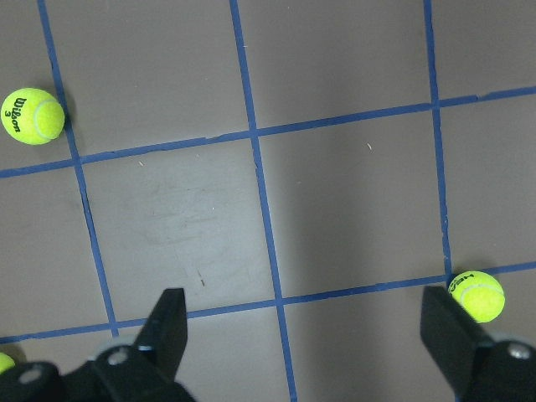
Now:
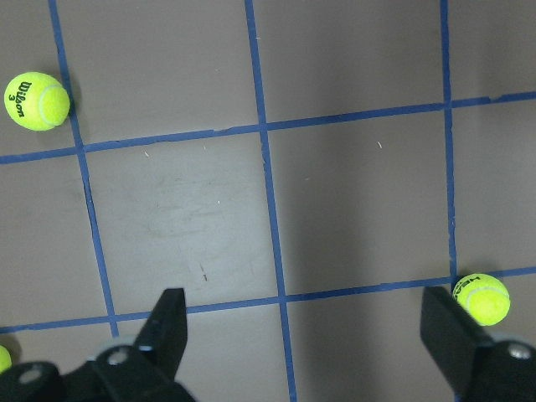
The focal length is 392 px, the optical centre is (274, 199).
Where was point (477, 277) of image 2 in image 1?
[471, 275]
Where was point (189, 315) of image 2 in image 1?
[189, 319]
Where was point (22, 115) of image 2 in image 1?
[18, 131]
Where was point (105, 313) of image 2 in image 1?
[106, 320]
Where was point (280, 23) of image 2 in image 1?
[266, 31]
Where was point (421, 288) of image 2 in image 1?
[419, 288]
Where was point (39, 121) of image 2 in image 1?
[35, 136]
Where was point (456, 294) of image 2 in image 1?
[450, 292]
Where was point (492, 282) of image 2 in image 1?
[486, 279]
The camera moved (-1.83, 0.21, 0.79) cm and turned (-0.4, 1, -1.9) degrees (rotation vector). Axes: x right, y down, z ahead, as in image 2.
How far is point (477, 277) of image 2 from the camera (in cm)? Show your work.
In image 1: (471, 275)
Lens distortion: small
Corrected for the turn = (471, 275) rotated by (0.4, -1, 1.9) degrees = (460, 278)
Shift in x = 460 - 477 = -17 px
Pixels from centre = 460 - 274 = 186 px
Depth = (focal length · move right - pixels from centre · move ahead) / shift = (392 · (-1.83) - 186 · 0.79) / (-17) = (-717.36 - 146.94) / (-17) = -864.3 / (-17) = 50.8 cm
